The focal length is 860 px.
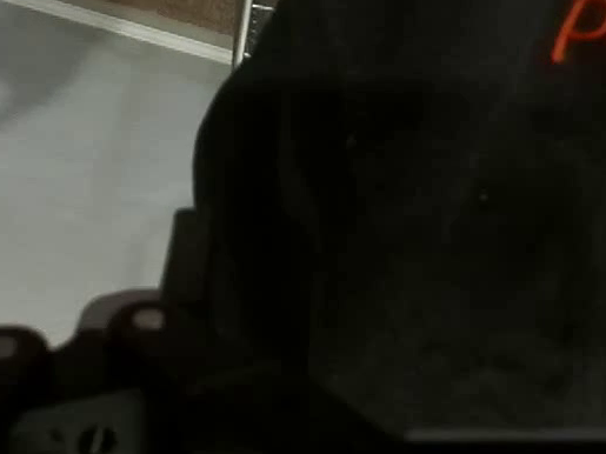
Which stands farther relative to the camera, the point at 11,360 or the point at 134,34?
the point at 134,34

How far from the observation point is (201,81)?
1.07 meters

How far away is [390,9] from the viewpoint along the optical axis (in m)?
0.14

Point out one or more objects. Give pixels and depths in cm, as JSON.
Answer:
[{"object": "black cap", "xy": [460, 40], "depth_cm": 14.5}]

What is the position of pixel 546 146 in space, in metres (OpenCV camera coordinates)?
(0.043, -0.015, 0.155)

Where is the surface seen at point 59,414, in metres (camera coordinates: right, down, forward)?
(-0.031, 0.024, 0.111)

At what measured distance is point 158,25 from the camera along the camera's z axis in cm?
116.5

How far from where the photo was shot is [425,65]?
0.15 metres

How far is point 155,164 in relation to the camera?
0.84 metres

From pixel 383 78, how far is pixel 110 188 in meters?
0.65

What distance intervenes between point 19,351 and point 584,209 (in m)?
0.10

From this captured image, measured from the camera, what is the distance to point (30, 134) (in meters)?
0.81

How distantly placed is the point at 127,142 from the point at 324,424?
0.79m

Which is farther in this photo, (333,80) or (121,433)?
(333,80)

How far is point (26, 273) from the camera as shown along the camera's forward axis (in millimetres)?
628

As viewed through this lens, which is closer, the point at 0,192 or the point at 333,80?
the point at 333,80

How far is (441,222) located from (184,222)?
0.05 metres

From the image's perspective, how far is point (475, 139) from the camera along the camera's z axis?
153mm
